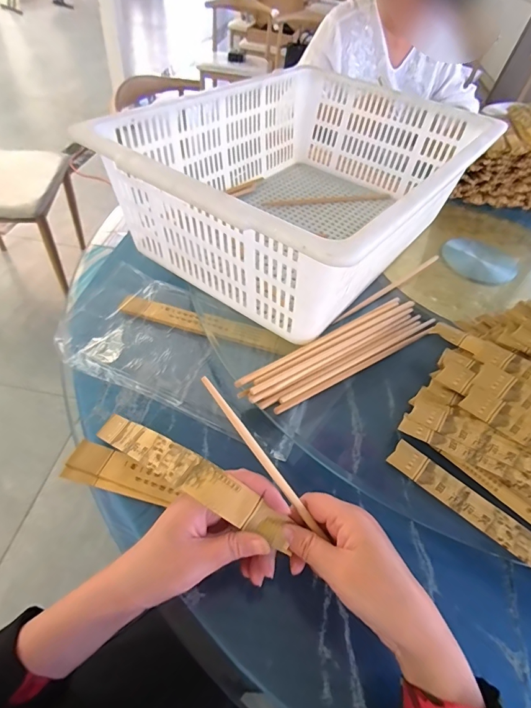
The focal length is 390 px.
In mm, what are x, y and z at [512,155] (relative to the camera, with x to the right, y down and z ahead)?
(429, -344, 673)

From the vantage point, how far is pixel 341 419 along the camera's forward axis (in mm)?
448

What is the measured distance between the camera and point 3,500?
3.433ft

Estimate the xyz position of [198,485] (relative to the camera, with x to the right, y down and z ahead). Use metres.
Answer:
(-0.054, 0.105, 0.309)

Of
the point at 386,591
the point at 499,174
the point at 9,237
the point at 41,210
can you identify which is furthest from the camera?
the point at 9,237

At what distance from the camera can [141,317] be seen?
0.518m

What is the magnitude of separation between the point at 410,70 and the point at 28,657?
1.282m

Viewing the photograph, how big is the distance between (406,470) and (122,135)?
0.502 metres

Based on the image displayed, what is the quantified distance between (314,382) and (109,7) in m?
2.019

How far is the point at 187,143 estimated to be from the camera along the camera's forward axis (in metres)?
0.562

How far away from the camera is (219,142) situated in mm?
609

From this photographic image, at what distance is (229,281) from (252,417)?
0.544 ft

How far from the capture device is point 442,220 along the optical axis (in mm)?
771

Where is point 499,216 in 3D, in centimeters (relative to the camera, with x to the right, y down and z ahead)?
(43.8, -25.8, 72.8)

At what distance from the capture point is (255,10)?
198.2 cm

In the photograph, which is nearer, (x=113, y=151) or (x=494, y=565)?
(x=494, y=565)

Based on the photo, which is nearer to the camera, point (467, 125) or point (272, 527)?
point (272, 527)

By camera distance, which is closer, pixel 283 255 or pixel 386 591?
pixel 386 591

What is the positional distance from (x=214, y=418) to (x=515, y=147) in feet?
2.252

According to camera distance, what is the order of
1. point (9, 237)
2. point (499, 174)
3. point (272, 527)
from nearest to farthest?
point (272, 527), point (499, 174), point (9, 237)

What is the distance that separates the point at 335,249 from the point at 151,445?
23.6 centimetres

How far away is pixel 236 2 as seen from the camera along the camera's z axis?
196.9 centimetres

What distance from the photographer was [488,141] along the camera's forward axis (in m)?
0.505
